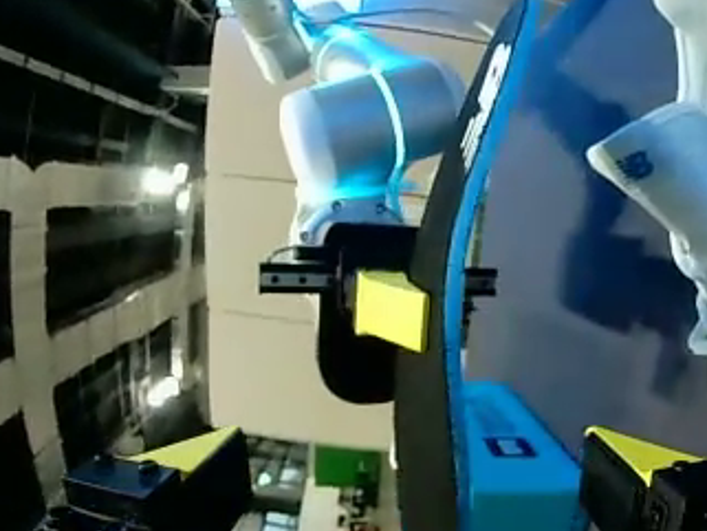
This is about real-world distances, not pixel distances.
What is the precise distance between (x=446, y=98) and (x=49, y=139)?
207.04 inches

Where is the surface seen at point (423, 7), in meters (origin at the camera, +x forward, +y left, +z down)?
(1.987, -0.307, -1.246)

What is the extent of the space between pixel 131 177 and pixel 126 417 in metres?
3.537

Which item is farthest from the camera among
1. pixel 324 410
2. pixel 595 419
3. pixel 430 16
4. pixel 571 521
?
pixel 324 410

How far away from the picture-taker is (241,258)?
2.429 meters

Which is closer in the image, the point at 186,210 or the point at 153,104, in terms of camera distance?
the point at 153,104

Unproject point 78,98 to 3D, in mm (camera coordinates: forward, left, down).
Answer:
(4489, 3268, -1890)

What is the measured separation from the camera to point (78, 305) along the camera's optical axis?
5165 mm

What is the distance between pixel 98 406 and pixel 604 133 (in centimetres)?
669.7

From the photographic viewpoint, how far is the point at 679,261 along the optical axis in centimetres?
20.5

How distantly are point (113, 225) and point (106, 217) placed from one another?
21.6 cm

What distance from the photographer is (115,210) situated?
18.866 feet

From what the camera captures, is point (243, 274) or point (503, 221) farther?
point (243, 274)

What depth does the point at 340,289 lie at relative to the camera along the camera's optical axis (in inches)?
10.03

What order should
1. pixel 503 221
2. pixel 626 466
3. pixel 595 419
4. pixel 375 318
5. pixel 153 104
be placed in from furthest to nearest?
pixel 153 104 > pixel 503 221 > pixel 595 419 > pixel 375 318 > pixel 626 466

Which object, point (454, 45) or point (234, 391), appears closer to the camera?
point (454, 45)

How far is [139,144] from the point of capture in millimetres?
6025

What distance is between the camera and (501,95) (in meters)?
0.130

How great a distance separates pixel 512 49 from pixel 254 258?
7.753 feet

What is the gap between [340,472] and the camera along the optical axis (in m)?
6.451

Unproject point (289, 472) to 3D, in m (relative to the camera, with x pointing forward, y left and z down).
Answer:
(6.762, 1.073, 3.222)

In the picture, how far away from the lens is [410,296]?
0.166m

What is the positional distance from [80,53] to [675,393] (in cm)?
579.0
